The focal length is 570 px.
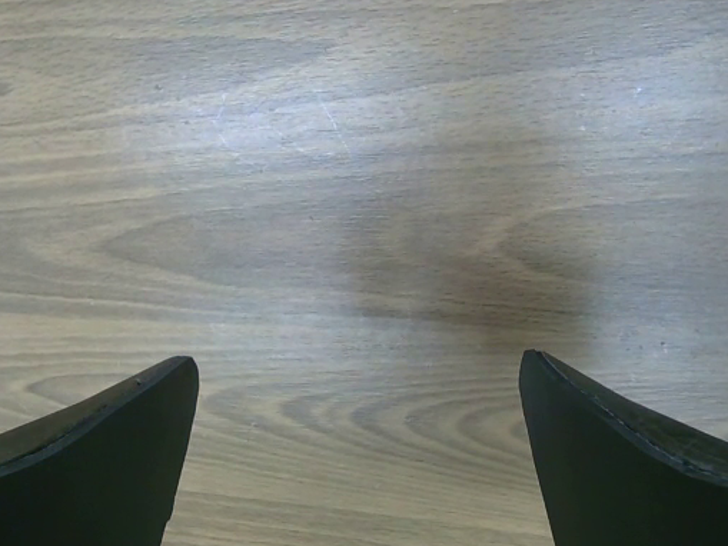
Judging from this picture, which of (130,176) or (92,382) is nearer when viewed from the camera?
(130,176)

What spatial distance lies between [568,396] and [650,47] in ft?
0.390

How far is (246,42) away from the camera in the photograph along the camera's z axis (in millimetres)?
200

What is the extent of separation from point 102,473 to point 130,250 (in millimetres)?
146

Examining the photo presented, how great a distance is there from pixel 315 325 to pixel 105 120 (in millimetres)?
112

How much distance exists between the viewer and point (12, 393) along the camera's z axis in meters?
0.260

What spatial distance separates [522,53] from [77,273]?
0.630 ft

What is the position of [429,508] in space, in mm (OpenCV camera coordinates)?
(26, 93, 220)

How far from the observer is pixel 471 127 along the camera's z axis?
0.187 m

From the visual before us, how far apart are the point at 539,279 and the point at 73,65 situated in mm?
190

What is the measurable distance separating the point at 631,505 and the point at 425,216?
128 mm

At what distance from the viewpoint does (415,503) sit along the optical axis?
22.1 cm

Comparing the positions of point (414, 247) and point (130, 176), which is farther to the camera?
point (130, 176)

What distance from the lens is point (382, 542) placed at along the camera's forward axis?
229mm

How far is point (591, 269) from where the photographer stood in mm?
186

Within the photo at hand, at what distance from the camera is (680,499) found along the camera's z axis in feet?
0.227

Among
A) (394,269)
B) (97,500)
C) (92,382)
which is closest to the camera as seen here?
(97,500)

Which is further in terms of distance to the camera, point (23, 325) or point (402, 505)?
point (23, 325)

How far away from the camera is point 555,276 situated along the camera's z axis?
0.190 m

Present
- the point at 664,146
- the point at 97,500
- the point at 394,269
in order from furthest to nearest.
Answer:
the point at 394,269
the point at 664,146
the point at 97,500

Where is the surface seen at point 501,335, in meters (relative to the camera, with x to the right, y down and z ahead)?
(0.049, 0.022, 0.198)

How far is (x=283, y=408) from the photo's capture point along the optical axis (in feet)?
0.743

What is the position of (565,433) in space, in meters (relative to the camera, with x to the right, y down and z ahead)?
(0.041, 0.033, 0.112)
